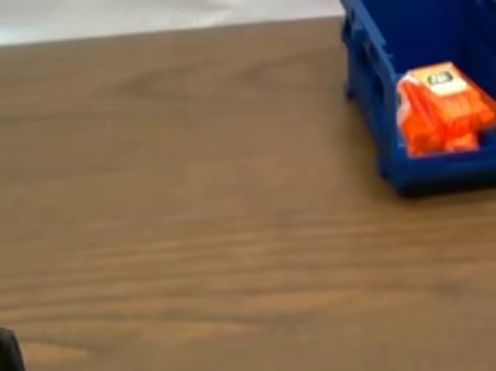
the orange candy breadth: 2.2 in.
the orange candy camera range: 16.0 in.
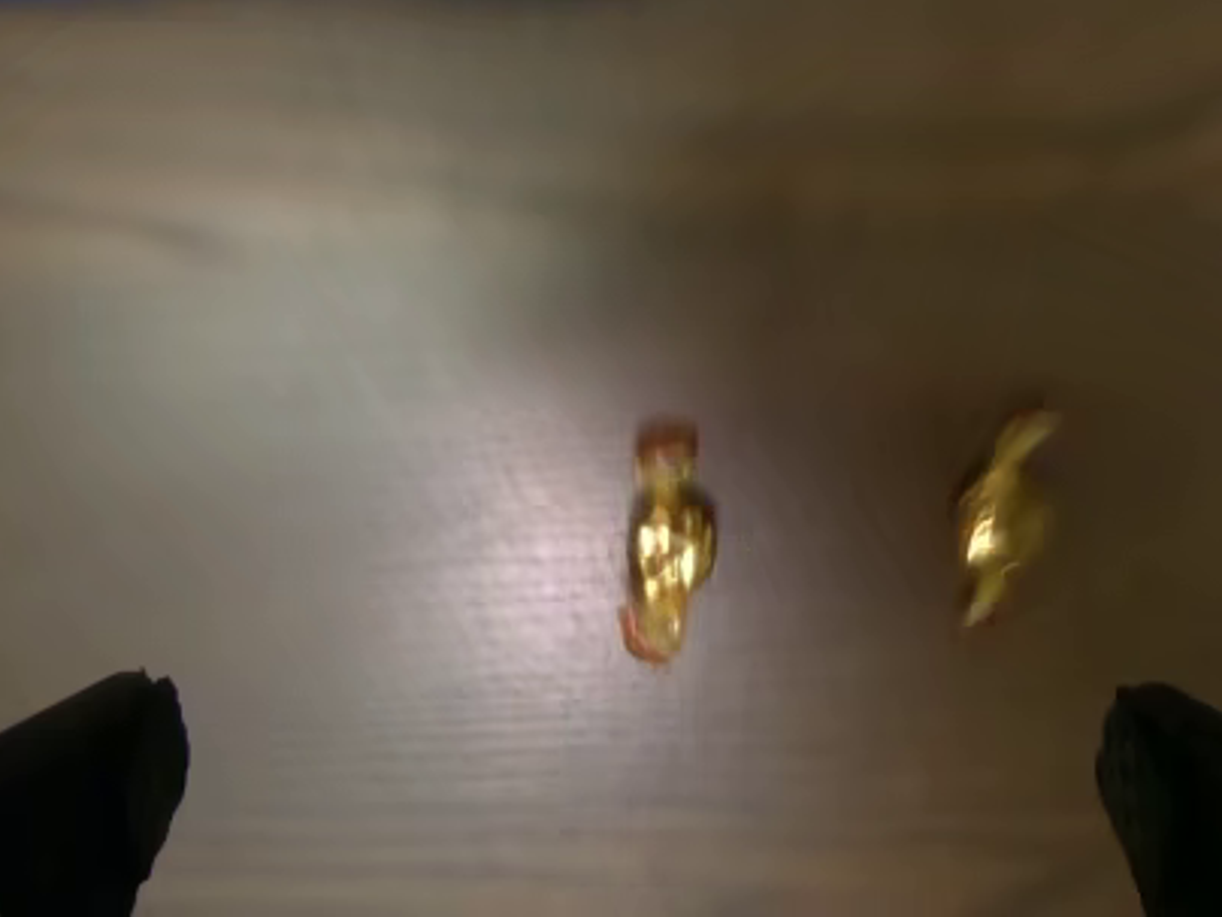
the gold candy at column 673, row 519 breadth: 0.8 in.
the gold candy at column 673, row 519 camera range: 10.2 in.
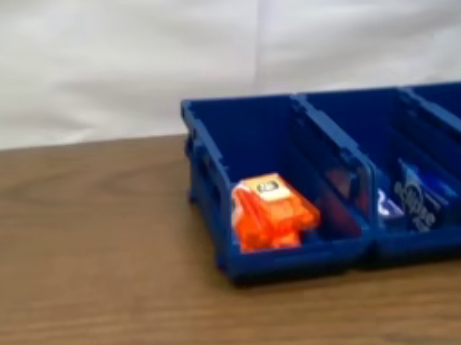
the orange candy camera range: 16.1 in.
